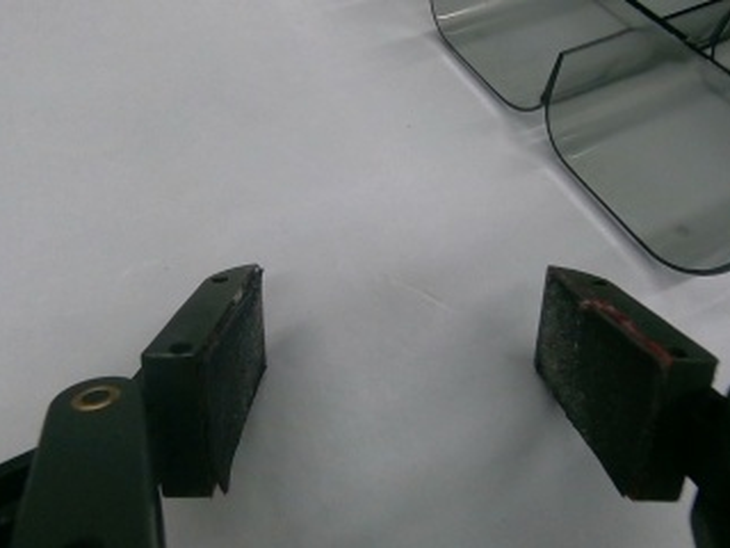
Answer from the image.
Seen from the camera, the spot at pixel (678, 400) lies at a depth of 6.2 centimetres.
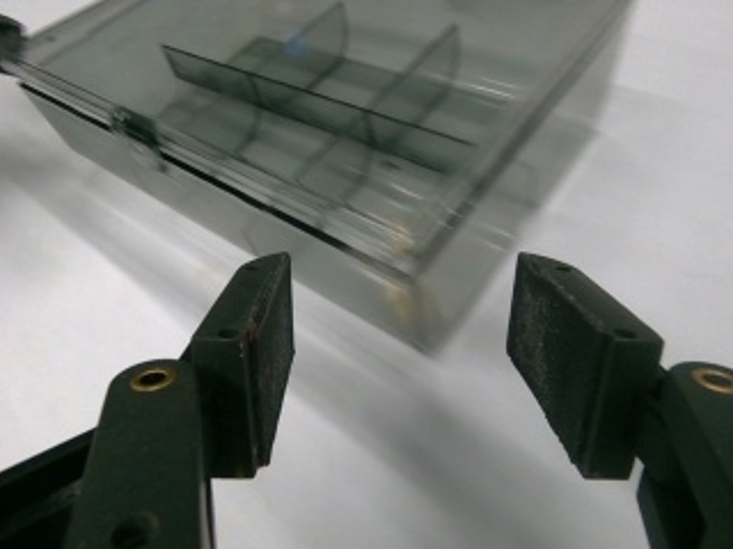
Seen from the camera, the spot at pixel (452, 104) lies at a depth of 20.3 centimetres.
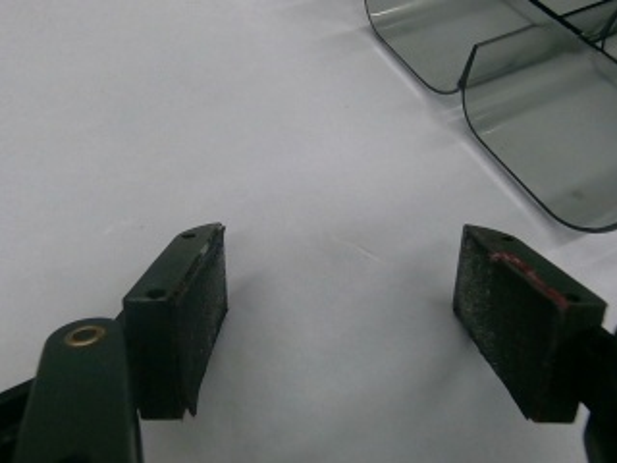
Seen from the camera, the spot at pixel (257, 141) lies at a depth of 13.7 centimetres.
